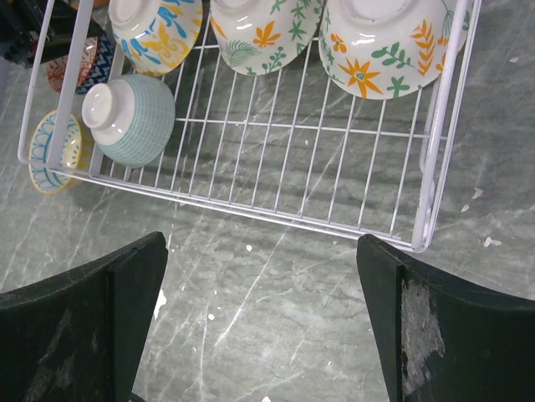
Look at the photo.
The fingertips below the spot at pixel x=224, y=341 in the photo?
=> no
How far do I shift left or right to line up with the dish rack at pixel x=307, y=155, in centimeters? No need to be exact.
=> 4cm right
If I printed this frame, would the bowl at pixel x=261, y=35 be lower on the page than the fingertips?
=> no
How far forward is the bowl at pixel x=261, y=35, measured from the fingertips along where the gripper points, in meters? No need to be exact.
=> 0.21m
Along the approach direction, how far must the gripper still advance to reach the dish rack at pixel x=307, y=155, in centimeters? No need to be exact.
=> 17cm
